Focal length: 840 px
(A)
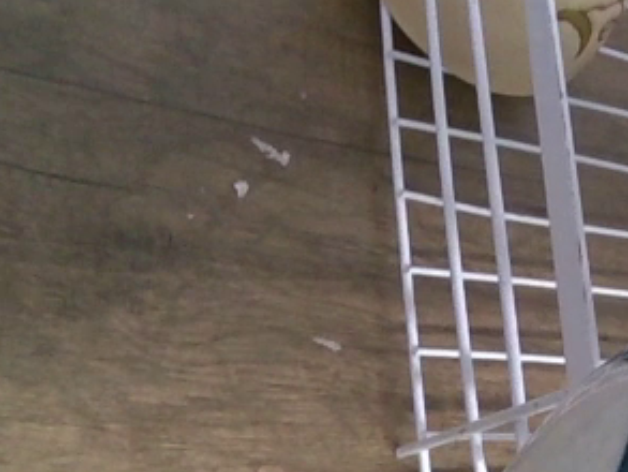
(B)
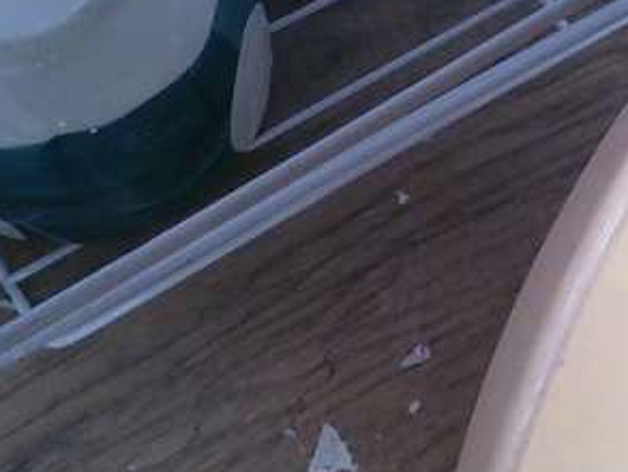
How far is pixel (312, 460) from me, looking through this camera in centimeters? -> 26.1
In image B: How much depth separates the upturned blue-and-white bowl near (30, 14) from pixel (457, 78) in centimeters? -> 9.0
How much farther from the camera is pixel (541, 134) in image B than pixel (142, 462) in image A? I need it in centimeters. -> 4.6
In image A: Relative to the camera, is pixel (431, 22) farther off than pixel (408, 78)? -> No.
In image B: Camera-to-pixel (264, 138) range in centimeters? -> 27.6
